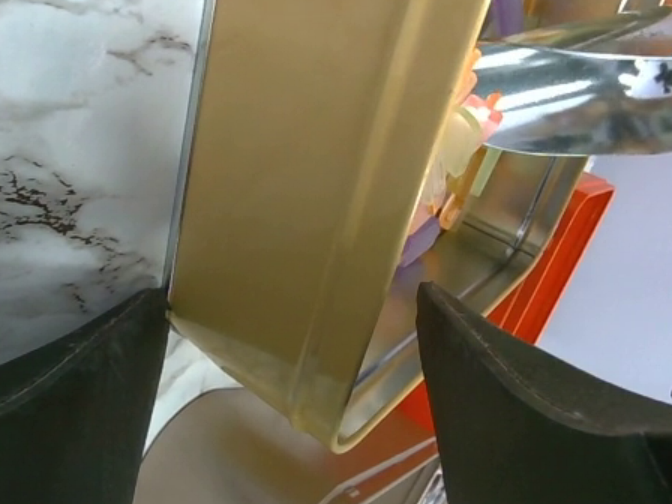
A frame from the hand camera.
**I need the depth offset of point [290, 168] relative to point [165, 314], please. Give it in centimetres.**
-2.8cm

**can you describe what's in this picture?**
a close-up of two dark gripper fingers around the wall of an open gold metal container with colorful items and a shiny metal piece in it, by a marble-patterned surface.

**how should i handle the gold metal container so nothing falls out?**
grip its wall firmly and keep it level so the loose items inside don't spill.

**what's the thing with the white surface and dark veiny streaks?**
it looks like a marble-patterned tabletop.

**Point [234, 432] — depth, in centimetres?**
18.7cm

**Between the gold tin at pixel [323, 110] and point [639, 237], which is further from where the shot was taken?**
point [639, 237]

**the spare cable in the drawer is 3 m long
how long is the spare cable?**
3 m

